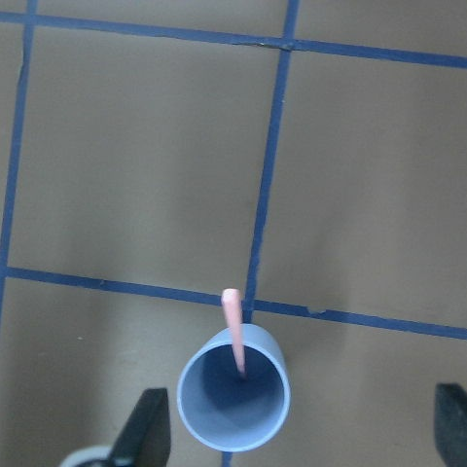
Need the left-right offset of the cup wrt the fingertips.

Left 4.1cm.

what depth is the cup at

Approximately 37.2cm.

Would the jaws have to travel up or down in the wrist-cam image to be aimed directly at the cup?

Down.

